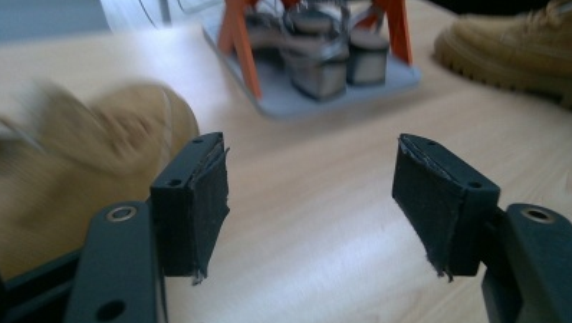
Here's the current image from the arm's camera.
[request] Give the 3D distance separating the point at (335, 56) and the point at (334, 142). [millimetres] Leave out the unit.
[reply] 91
[request] How far away from the viewer does the point at (434, 35) sit in millimetres? Leave out the unit.
[reply] 551
[request] distance from camera to the point at (462, 124) in millimetres? Leave out the unit.
[reply] 369
[request] At what distance from the camera does the point at (125, 171) appear in millimetres? Leave out the unit.
[reply] 183
[request] Camera distance of the point at (335, 56) in millimetres? Leave out the unit.
[reply] 328
